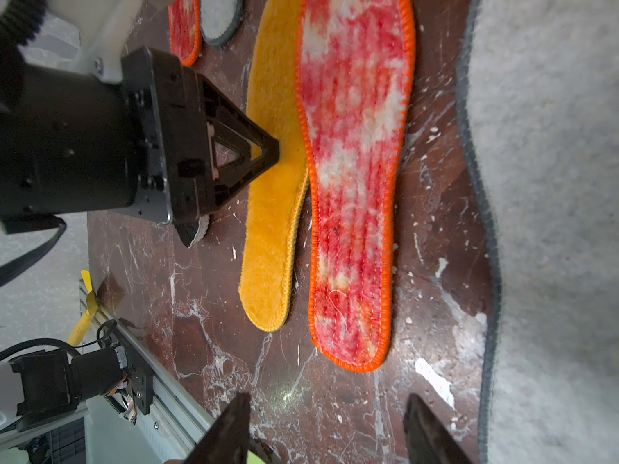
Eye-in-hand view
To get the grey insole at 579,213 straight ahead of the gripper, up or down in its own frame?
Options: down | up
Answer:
up
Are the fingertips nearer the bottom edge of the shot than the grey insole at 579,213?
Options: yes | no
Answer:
yes
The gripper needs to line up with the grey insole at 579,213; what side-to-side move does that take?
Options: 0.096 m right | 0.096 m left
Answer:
0.096 m right
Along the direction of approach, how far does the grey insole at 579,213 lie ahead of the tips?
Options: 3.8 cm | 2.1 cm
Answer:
3.8 cm
